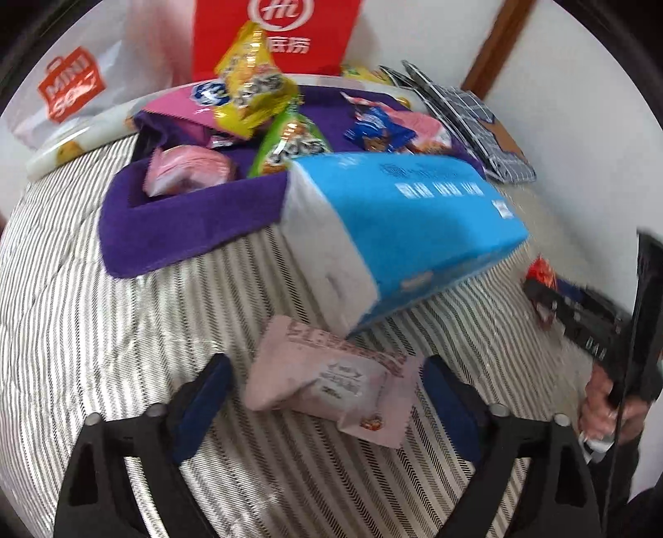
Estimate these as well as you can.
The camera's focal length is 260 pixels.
Weighing the purple towel at (x=187, y=224) against the pale pink packet at (x=332, y=373) for camera distance, the nearer is the pale pink packet.
Comparing how far the surface at (x=246, y=200) and the tissue pack at (x=398, y=224) are from the camera, the nearer is the tissue pack at (x=398, y=224).
Measured point to point, the tissue pack at (x=398, y=224) and the purple towel at (x=187, y=224) are 4.3in apart.
The estimated distance from the pale pink packet at (x=332, y=373) to the surface at (x=405, y=149) is 8.8in.
The surface at (x=341, y=463) lies at roughly 3.9in from the camera.
Relative to the camera, the surface at (x=405, y=149) is deeper than the surface at (x=157, y=258) by 3.7in.
From the camera's viewpoint, the closer of the surface at (x=355, y=263) and the surface at (x=346, y=118) is the surface at (x=355, y=263).
The camera sees the surface at (x=344, y=128) at a depth of 10.0in.
